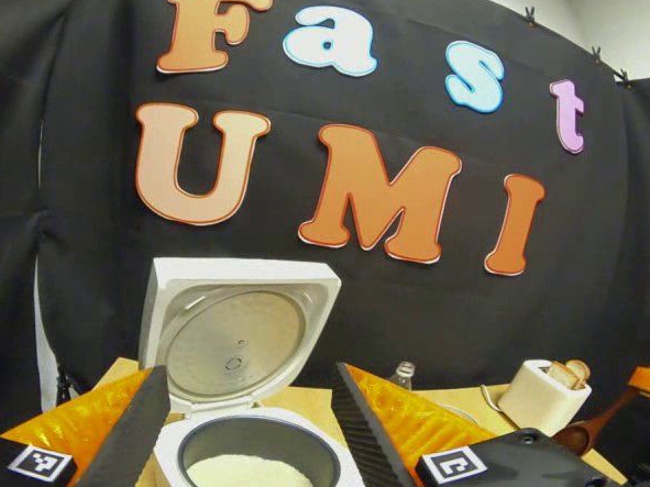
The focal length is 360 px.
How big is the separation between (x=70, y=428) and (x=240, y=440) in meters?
0.426

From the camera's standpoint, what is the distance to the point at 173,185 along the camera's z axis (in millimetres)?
739

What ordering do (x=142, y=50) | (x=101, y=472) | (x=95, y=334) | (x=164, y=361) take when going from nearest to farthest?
(x=101, y=472)
(x=164, y=361)
(x=142, y=50)
(x=95, y=334)

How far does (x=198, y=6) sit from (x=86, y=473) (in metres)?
0.998

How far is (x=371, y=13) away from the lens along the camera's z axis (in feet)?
2.402

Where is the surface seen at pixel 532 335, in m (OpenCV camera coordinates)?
(0.679, 0.328, 0.948)

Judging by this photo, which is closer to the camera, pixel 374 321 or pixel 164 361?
pixel 164 361

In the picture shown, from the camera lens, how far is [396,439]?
95 millimetres

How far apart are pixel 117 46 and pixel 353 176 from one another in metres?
0.723

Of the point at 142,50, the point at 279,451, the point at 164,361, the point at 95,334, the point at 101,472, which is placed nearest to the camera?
the point at 101,472

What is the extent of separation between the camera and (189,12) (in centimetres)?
66.0

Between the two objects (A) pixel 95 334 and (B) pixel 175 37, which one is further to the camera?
(A) pixel 95 334

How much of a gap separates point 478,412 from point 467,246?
48.0 cm

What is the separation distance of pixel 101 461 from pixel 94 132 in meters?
0.890

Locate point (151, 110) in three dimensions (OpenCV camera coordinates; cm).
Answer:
(-39.6, -36.0, 69.7)

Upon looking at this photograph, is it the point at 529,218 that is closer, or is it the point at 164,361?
the point at 164,361

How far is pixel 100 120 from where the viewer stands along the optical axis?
690 mm

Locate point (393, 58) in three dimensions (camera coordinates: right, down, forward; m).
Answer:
(0.195, -0.510, 0.756)

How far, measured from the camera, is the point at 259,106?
2.384 ft

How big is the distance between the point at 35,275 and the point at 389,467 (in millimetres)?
990

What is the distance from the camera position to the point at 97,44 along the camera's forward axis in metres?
0.631

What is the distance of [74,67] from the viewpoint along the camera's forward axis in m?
0.625

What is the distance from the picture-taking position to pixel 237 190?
753mm
